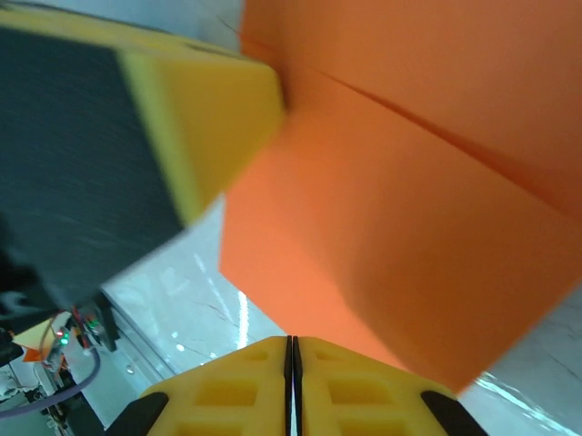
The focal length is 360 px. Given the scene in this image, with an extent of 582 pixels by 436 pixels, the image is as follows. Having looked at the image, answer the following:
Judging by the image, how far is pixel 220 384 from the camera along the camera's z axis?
0.069 m

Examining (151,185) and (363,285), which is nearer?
(151,185)

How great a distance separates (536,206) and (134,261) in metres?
0.080

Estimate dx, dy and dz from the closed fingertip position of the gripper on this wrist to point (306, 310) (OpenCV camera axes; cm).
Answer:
(0.5, -0.4, 3.0)

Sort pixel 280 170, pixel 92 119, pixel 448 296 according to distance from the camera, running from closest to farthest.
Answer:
pixel 92 119
pixel 448 296
pixel 280 170

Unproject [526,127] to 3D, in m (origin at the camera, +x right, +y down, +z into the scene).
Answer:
(0.041, -0.016, 0.061)

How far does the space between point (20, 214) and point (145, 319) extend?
0.212m

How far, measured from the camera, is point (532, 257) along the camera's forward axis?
0.221ft

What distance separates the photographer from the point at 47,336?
0.367 metres

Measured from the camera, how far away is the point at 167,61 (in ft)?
0.202

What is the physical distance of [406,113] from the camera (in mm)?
74

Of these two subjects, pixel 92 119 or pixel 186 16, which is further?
pixel 186 16

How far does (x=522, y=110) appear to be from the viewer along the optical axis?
0.060 m

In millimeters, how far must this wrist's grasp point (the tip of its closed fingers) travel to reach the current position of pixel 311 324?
32

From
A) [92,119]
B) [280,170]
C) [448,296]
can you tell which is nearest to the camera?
[92,119]

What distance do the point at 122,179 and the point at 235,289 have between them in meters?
0.093

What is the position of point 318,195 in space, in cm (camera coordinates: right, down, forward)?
(0.9, -0.7, 9.9)

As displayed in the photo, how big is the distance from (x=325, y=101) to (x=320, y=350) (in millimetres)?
58

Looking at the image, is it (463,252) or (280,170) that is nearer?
(463,252)

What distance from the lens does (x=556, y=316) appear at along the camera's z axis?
6.9 centimetres

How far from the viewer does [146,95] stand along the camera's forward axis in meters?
0.061

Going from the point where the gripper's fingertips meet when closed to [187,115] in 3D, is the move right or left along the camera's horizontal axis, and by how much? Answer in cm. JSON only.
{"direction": "left", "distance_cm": 2.0}

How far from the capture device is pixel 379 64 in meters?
0.074

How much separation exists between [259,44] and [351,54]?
0.094 ft

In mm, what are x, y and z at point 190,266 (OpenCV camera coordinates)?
(-47, 23, 174)

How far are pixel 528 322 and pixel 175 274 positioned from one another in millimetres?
162

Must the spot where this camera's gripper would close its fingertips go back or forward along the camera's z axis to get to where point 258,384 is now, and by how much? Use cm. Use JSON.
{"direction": "back", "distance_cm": 2.6}
